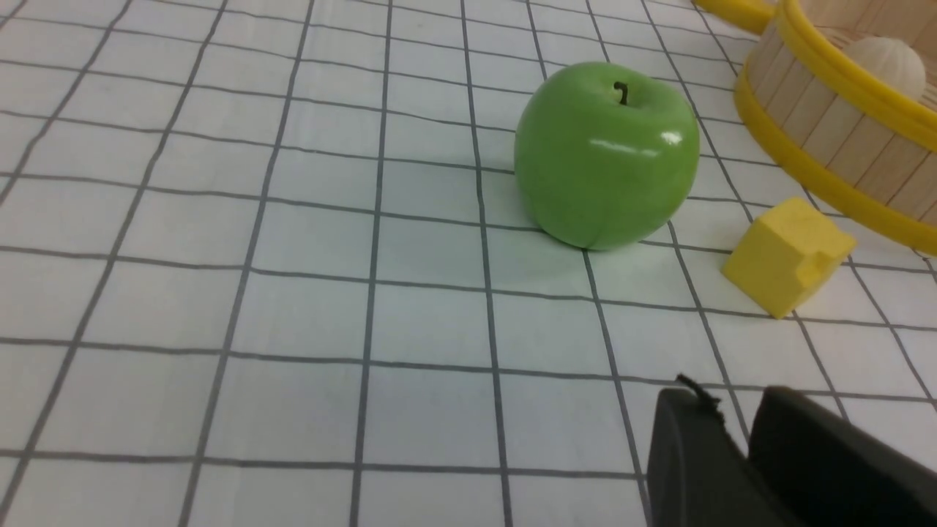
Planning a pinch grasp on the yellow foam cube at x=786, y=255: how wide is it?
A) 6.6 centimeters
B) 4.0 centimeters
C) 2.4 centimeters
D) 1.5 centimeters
B) 4.0 centimeters
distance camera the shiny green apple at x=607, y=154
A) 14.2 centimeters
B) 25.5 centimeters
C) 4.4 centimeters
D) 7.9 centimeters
B) 25.5 centimeters
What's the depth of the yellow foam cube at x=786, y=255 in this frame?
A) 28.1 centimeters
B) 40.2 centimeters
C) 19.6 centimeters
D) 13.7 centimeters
A) 28.1 centimeters
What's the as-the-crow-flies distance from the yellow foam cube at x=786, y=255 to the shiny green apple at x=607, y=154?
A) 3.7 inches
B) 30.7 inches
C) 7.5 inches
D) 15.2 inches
A) 3.7 inches
